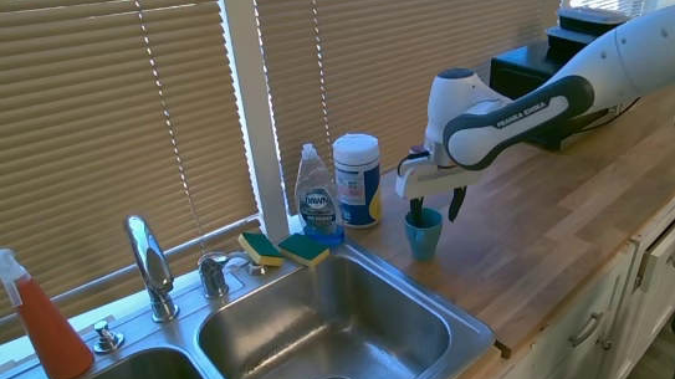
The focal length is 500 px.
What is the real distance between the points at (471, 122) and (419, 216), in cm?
30.4
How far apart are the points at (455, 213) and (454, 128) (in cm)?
31.5
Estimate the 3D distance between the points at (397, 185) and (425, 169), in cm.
6.8
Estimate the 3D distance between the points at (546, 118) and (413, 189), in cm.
32.6
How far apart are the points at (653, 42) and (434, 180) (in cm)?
46.7
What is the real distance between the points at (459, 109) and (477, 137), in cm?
12.0
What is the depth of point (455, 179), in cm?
103.9
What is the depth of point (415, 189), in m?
1.001
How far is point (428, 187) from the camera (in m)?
1.014
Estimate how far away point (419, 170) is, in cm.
97.9
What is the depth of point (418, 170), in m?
0.978
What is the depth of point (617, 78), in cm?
72.0
